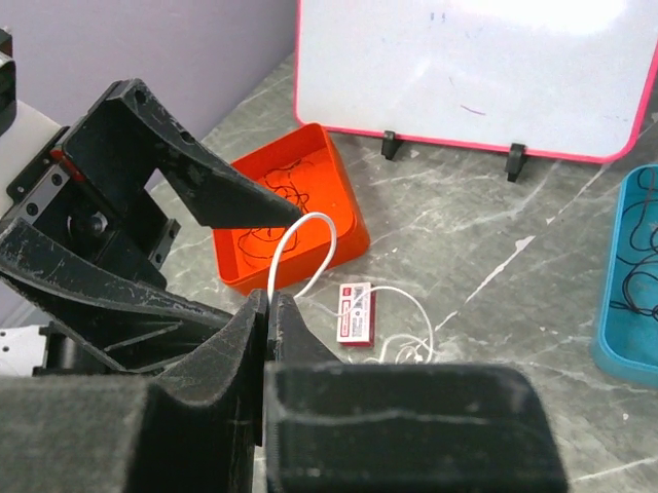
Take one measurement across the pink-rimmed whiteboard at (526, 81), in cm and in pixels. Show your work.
True span ≈ 41.3 cm
Opposite edges: (295, 81), (653, 81)
Apparent span = 653 − 295 = 358 px
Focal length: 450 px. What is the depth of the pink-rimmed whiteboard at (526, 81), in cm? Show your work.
Depth = focal length × true span / apparent span = 450 × 41.3 / 358 = 51.9 cm
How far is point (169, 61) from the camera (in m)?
0.675
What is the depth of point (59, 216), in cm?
21.7
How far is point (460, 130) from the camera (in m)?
0.510
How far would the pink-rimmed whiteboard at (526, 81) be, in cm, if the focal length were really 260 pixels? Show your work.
Depth = focal length × true span / apparent span = 260 × 41.3 / 358 = 30.0 cm
